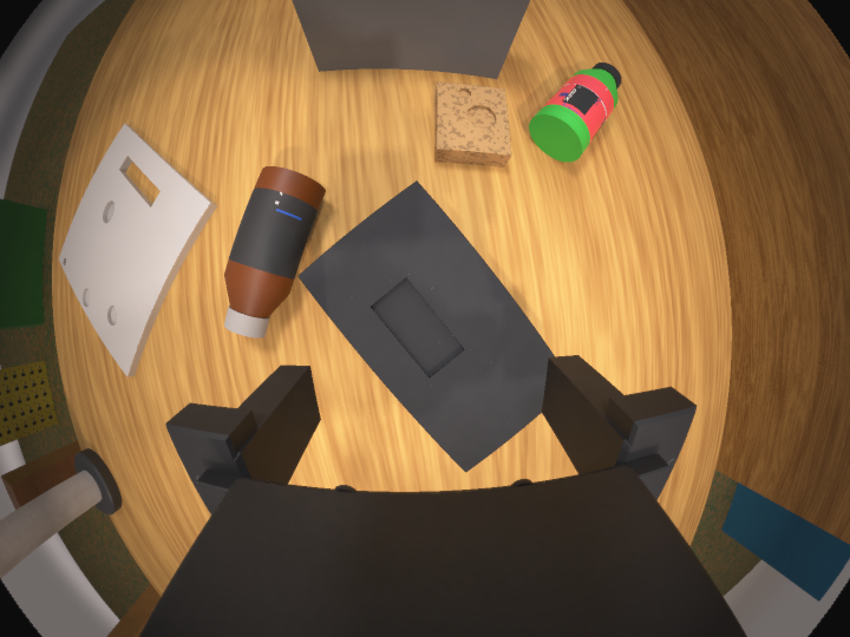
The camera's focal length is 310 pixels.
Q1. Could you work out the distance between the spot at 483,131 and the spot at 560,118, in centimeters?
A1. 5.5 cm

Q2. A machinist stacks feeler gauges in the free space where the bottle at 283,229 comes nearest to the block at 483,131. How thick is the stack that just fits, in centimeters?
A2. 7.9 cm

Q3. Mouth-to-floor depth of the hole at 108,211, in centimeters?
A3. 0.7 cm

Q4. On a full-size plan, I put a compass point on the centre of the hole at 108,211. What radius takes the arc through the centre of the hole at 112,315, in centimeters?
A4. 10.7 cm

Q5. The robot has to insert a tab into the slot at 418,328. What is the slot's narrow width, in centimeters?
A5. 2.5 cm

